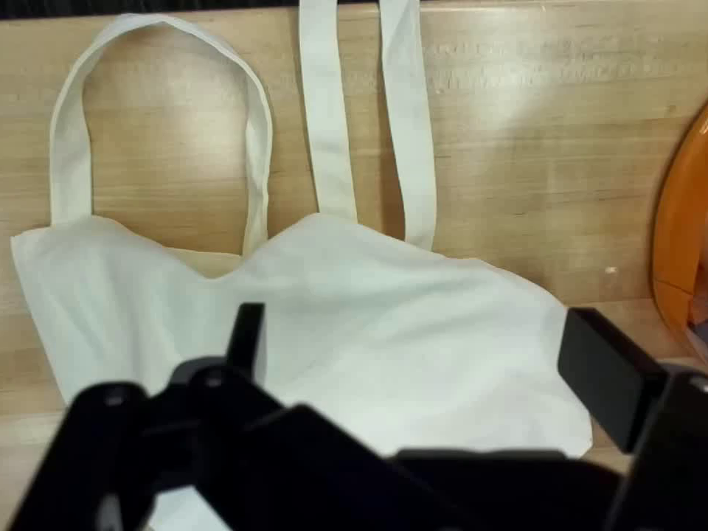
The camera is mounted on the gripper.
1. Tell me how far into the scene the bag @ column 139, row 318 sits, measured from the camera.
That's 27.1cm.
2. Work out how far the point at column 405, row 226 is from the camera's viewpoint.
That's 37.2cm.
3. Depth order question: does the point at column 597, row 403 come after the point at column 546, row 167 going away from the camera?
Nope
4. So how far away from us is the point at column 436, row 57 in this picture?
Its depth is about 34.0cm.
